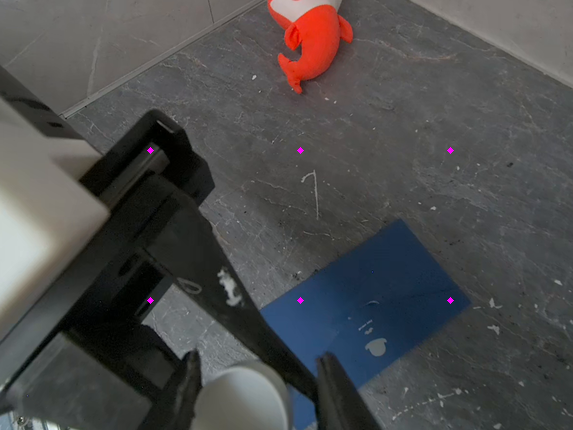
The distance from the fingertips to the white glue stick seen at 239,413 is 15 mm.
